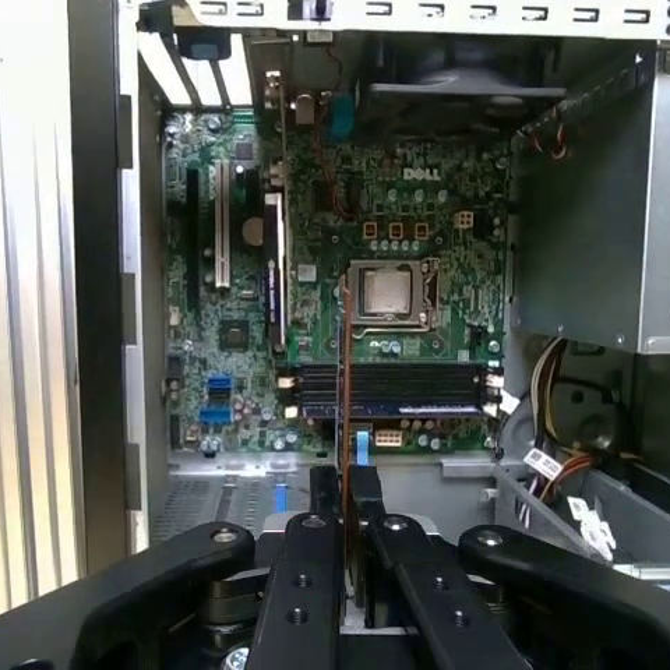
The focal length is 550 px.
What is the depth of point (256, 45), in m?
0.277
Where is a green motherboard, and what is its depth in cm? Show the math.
Pixel: (392, 217)
Opposite edges: (166, 283), (503, 283)
Size in pixels = 503 - 166 = 337 px
Real size ≈ 24.3 cm
Distance from the camera = focal length × real size / size in pixels = 550 × 24.3 / 337 = 39.7 cm
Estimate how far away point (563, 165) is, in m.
0.335
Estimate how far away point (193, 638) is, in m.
0.106
